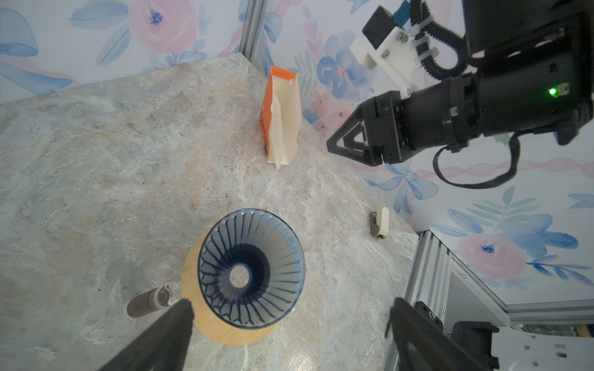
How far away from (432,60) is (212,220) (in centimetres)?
35.8

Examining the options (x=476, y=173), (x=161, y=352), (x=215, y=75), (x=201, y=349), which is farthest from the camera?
(x=215, y=75)

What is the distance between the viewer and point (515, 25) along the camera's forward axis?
0.438 ft

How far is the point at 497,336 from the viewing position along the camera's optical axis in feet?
0.975

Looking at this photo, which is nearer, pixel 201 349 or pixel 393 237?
pixel 201 349

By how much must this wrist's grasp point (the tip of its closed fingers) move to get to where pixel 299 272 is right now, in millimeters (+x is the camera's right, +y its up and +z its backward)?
(7, -23, -105)

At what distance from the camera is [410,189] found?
0.566 metres

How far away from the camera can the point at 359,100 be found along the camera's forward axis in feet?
1.732

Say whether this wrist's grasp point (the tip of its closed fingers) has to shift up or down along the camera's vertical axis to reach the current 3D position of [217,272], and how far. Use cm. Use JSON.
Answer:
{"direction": "down", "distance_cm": 2.5}

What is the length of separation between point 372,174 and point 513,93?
46.8 cm

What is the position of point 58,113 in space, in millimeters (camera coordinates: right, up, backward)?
(-378, 116, -335)

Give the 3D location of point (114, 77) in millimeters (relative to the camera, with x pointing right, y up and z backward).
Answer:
(-352, 208, -410)

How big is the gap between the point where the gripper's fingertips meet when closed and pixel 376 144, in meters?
0.178

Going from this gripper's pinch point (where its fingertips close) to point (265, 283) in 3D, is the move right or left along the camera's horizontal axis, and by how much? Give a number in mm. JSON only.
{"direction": "left", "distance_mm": 29}

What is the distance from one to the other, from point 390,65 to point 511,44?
0.099m

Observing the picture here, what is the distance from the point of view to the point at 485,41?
0.148 m

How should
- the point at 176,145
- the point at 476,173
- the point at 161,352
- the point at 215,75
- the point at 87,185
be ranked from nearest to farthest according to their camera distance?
1. the point at 161,352
2. the point at 87,185
3. the point at 176,145
4. the point at 476,173
5. the point at 215,75

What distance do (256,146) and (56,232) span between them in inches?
13.24

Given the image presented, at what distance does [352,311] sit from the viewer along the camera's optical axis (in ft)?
1.275

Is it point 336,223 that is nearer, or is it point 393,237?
point 336,223

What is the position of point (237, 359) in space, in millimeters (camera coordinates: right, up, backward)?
(-76, -220, -288)

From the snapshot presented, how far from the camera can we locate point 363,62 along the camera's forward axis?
0.769 ft

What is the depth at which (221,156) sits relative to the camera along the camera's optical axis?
42.2 centimetres

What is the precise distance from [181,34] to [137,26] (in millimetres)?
92

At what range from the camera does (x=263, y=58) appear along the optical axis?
632 mm

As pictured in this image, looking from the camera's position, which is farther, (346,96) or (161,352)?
(346,96)

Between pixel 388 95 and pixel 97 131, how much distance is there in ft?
1.453
